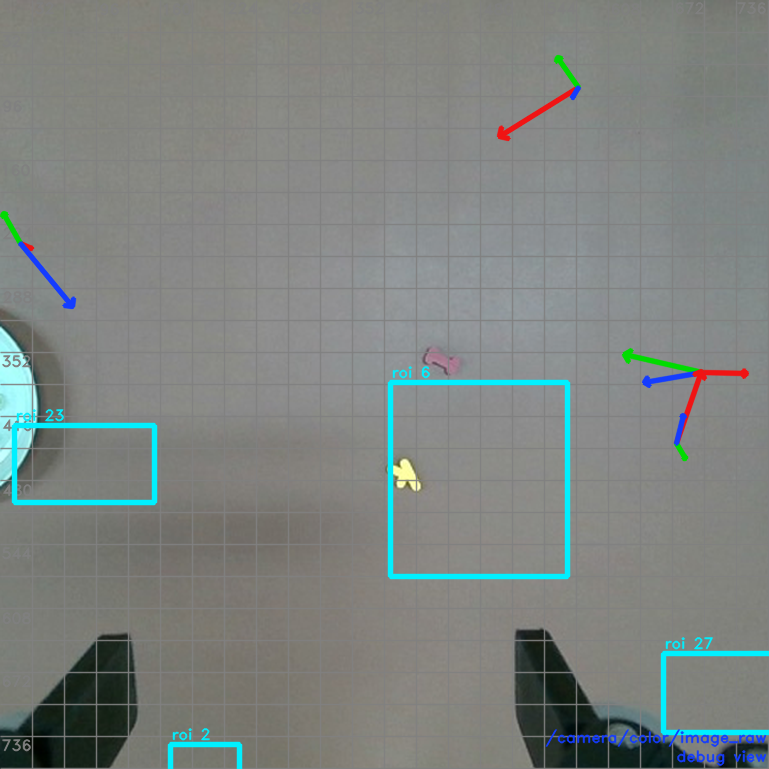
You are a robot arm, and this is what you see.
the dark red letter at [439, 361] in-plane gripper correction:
Right: 0.079 meters; up: 0.049 meters.
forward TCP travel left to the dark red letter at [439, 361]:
0.435 meters.
